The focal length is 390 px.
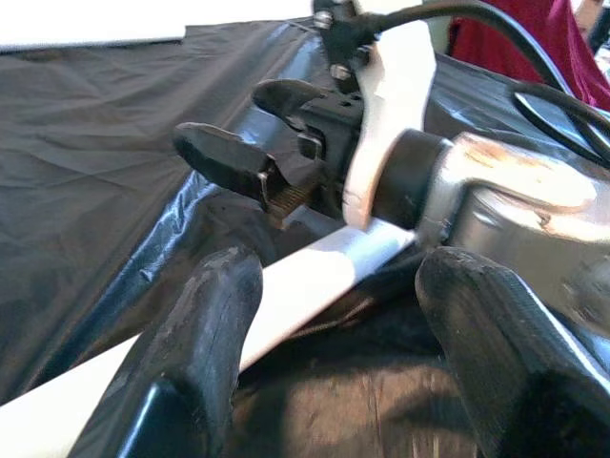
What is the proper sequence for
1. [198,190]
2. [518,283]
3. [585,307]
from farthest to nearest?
[198,190]
[585,307]
[518,283]

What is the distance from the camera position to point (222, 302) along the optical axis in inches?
2.90

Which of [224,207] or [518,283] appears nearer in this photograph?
[518,283]

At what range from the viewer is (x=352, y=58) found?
0.166 metres

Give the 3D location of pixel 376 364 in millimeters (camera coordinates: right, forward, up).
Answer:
(31, 182, -64)

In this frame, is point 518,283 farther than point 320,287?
No

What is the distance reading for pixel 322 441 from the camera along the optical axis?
0.511 ft

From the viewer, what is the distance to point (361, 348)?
7.35 inches

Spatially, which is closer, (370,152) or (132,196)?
(370,152)

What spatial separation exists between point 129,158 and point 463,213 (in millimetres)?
231

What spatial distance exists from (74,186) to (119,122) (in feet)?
0.343

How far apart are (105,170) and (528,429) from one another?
0.910 ft

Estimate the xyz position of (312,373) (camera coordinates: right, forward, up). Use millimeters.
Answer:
(1, 177, -67)

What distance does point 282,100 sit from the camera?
0.715ft

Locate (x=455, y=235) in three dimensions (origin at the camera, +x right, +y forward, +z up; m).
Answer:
(0.062, 0.167, -0.003)

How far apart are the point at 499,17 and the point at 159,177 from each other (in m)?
0.208

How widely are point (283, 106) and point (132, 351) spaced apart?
17.8cm

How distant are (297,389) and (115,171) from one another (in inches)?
7.56

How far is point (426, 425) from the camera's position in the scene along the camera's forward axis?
162 mm

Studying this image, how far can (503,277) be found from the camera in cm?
7.5

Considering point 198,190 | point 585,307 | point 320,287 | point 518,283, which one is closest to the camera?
point 518,283

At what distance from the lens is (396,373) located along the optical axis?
7.05 inches

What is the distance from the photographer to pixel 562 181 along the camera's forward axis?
0.497 ft
